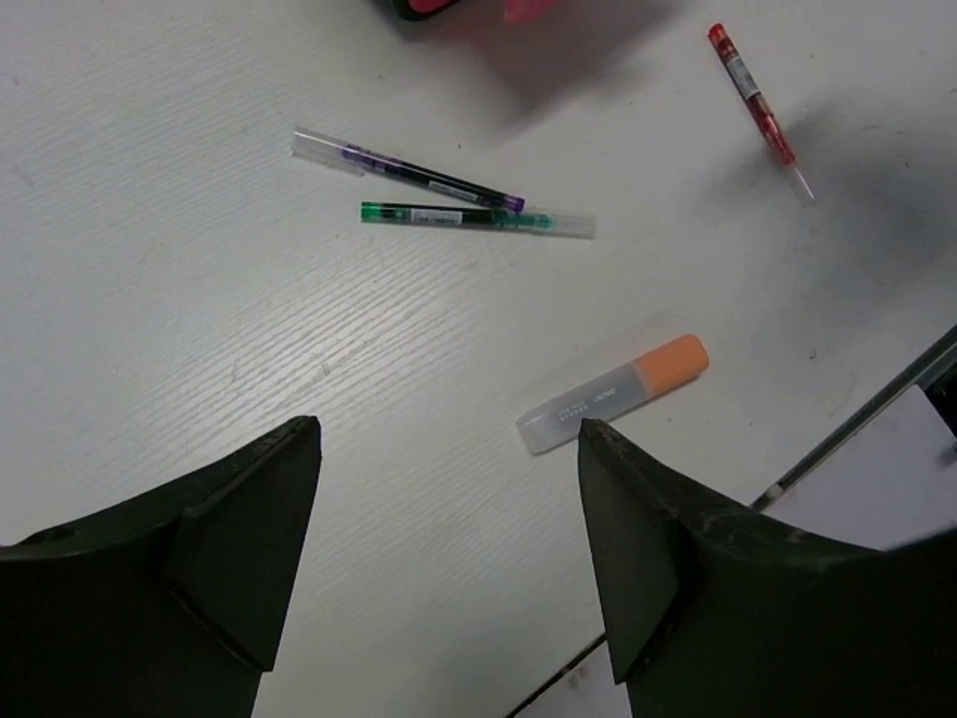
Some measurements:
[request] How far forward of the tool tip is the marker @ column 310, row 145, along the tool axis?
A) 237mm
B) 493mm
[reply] A) 237mm
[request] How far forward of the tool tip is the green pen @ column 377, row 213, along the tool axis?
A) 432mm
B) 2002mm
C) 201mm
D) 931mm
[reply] C) 201mm
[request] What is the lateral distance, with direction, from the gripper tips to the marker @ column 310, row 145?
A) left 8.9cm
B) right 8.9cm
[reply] A) left 8.9cm
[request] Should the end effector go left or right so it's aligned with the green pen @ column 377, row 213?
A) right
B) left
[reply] B) left
